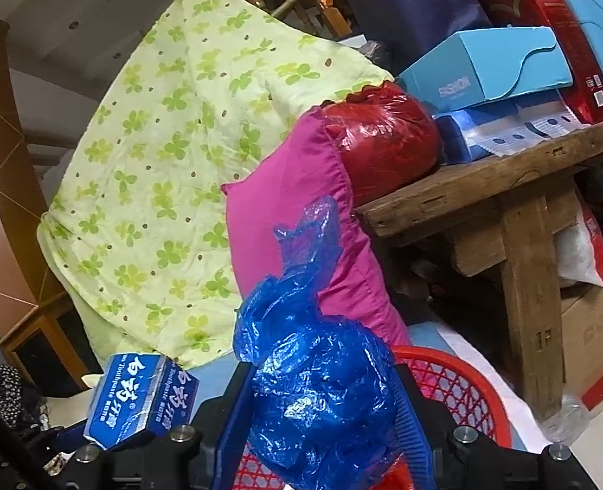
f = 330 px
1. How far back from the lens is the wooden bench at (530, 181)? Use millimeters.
The wooden bench at (530, 181) sits about 373 millimeters away.
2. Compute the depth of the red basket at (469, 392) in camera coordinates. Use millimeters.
Somewhere near 224 millimeters.
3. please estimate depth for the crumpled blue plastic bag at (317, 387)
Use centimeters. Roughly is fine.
10 centimeters, roughly.
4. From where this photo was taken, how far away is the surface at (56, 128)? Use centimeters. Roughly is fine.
Roughly 281 centimeters from the viewpoint.
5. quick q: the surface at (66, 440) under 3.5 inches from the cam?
No
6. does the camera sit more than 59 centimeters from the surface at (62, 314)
Yes
